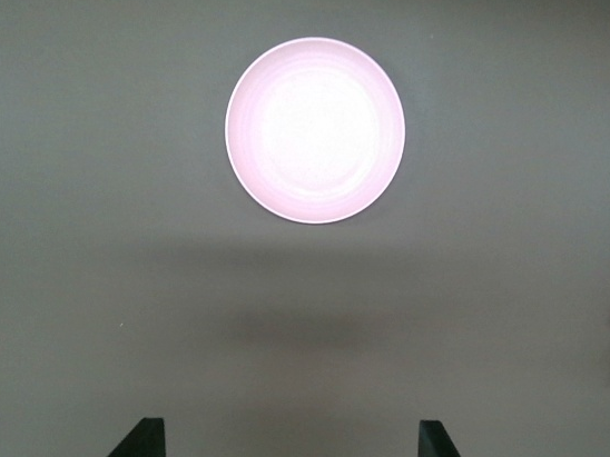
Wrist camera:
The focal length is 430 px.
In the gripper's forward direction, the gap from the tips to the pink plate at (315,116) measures 342 mm.
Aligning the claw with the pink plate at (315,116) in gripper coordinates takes 4 mm right and 203 mm up.
